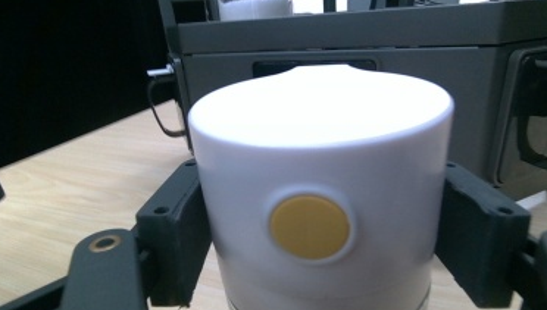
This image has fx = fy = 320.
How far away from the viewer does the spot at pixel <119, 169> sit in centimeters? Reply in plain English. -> From where the picture was taken, the spot at pixel <119, 169> is about 41.0 cm away.
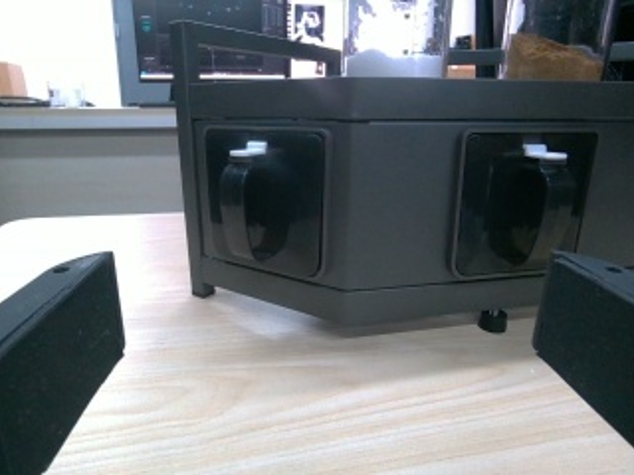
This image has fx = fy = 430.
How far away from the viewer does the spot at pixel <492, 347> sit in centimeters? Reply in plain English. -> From where the picture was taken, the spot at pixel <492, 347> is about 26.9 cm away.
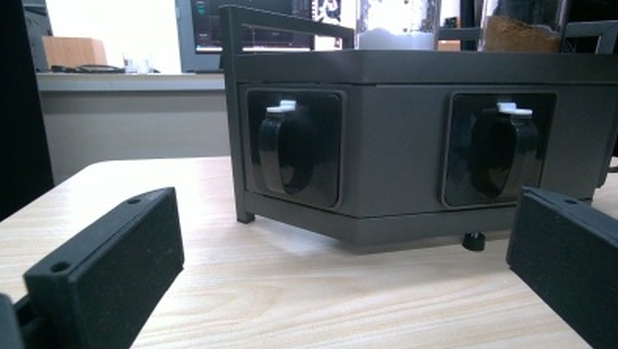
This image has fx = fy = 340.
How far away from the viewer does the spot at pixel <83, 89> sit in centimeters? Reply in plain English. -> From where the picture was taken, the spot at pixel <83, 89> is about 142.1 cm away.
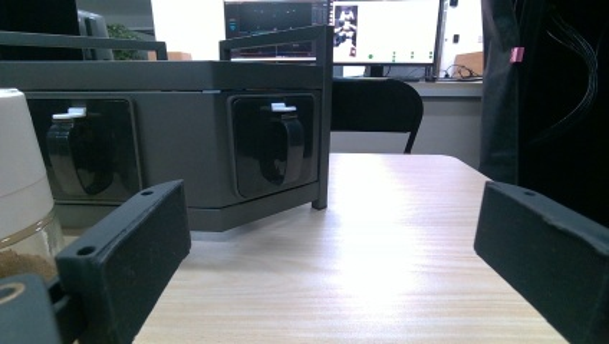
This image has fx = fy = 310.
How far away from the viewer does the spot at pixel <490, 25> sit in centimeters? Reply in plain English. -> From where the picture was taken, the spot at pixel <490, 25> is about 123.7 cm away.
